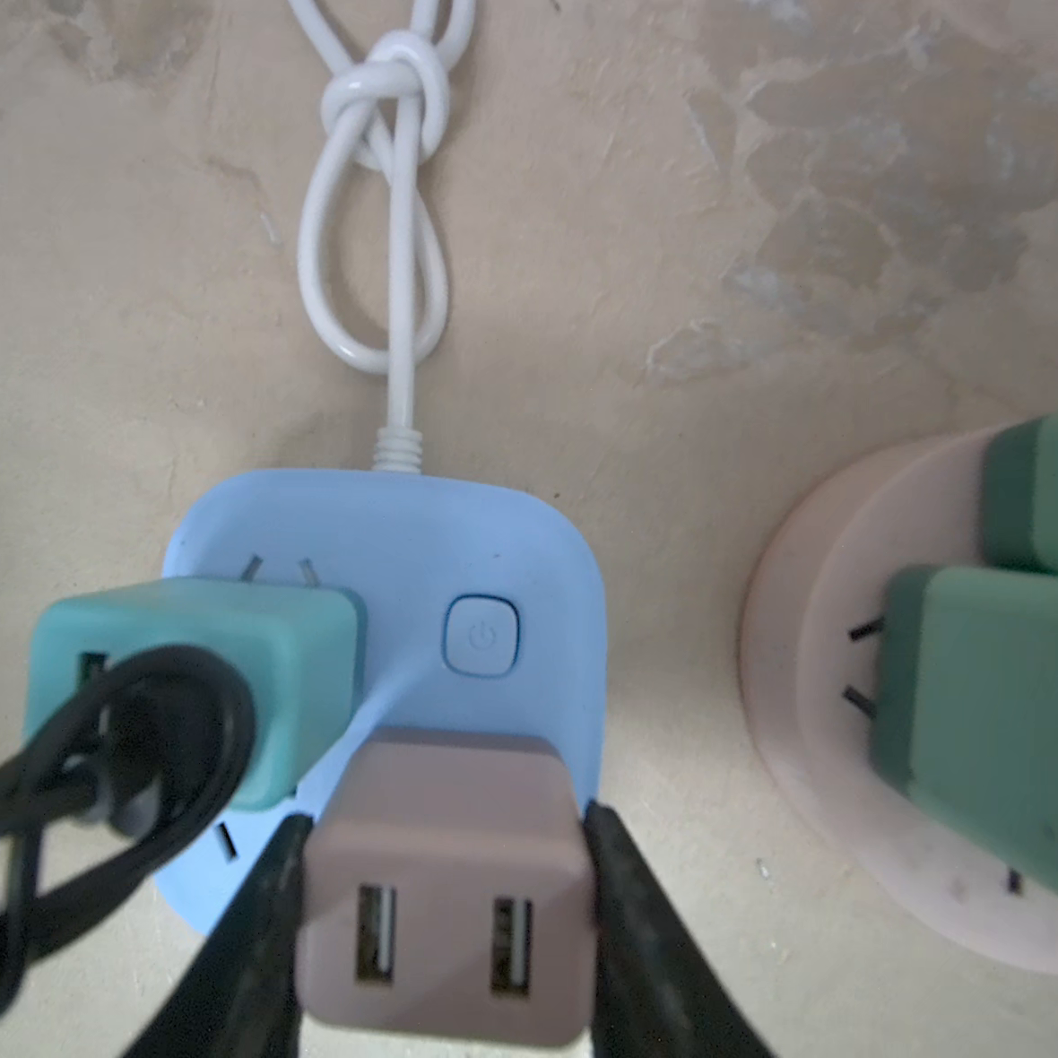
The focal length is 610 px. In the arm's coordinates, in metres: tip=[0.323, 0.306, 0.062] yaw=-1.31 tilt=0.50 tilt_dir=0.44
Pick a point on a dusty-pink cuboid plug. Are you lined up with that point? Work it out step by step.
Dusty-pink cuboid plug: pixel (436, 913)
Where the gripper would land: (436, 858)
Offset right in the image ~ 0.001 m
Offset up in the image ~ 0.002 m
Image right, in the arm's axes = (cos(yaw), sin(yaw)) = (cos(-1.31), sin(-1.31)) = (0.258, -0.966)
Image up, in the arm's axes = (-sin(yaw), cos(yaw)) = (0.966, 0.258)
Move = offset right * image right + offset up * image up = 0.001 * (0.258, -0.966) + 0.002 * (0.966, 0.258) = (0.002, 0.000) m
Goal = tip + move = (0.323, 0.306) + (0.002, 0.000) = (0.325, 0.306) m
Length of the move = sqrt(0.002**2 + 0.000**2) = 0.002 m
Lined up (within 0.02 m)? 0.002 < 0.02, so yes
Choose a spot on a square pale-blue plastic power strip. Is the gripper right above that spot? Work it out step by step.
Square pale-blue plastic power strip: pixel (523, 541)
Where the gripper would land: (436, 858)
Offset right in the image ~ 0.015 m
Offset up in the image ~ 0.046 m
Image right, in the arm's axes = (cos(yaw), sin(yaw)) = (cos(-1.31), sin(-1.31)) = (0.258, -0.966)
Image up, in the arm's axes = (-sin(yaw), cos(yaw)) = (0.966, 0.258)
Move = offset right * image right + offset up * image up = 0.015 * (0.258, -0.966) + 0.046 * (0.966, 0.258) = (0.048, -0.003) m
Goal = tip + move = (0.323, 0.306) + (0.048, -0.003) = (0.371, 0.303) m
Length of the move = sqrt(0.048**2 + (-0.003)**2) = 0.048 m
Lined up (within 0.02 m)? 0.048 >= 0.02, so no
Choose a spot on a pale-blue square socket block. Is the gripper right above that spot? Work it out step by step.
Pale-blue square socket block: pixel (431, 532)
Where the gripper would land: (436, 858)
Offset right in the image ~ -0.004 m
Offset up in the image ~ 0.047 m
Image right, in the arm's axes = (cos(yaw), sin(yaw)) = (cos(-1.31), sin(-1.31)) = (0.258, -0.966)
Image up, in the arm's axes = (-sin(yaw), cos(yaw)) = (0.966, 0.258)
Move = offset right * image right + offset up * image up = -0.004 * (0.258, -0.966) + 0.047 * (0.966, 0.258) = (0.044, 0.016) m
Goal = tip + move = (0.323, 0.306) + (0.044, 0.016) = (0.367, 0.322) m
Length of the move = sqrt(0.044**2 + 0.016**2) = 0.047 m
Lined up (within 0.02 m)? 0.047 >= 0.02, so no
